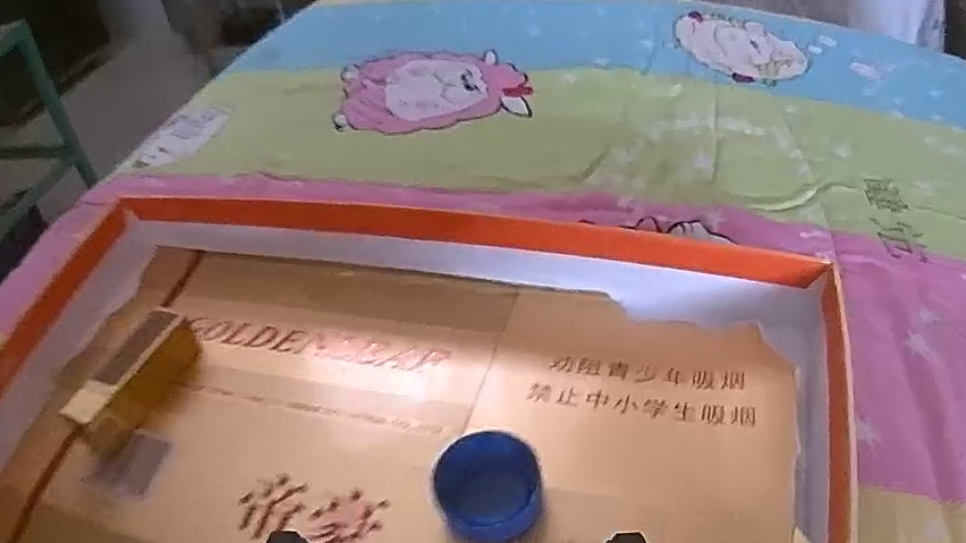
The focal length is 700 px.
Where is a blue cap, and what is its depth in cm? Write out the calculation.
Position in the image: (484, 483)
Opposite edges: (435, 495), (541, 480)
Size in pixels = √((541 − 435)² + (495 − 480)²) = 107 px
Actual size ≈ 3.0 cm
Depth = focal length × actual size / size in pixels = 700 × 3.0 / 107 = 19.6 cm
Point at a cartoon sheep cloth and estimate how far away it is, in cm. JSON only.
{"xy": [408, 90], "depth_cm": 39.1}
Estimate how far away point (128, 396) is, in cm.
23.3
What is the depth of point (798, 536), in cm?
17.8
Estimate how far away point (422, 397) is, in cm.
23.3
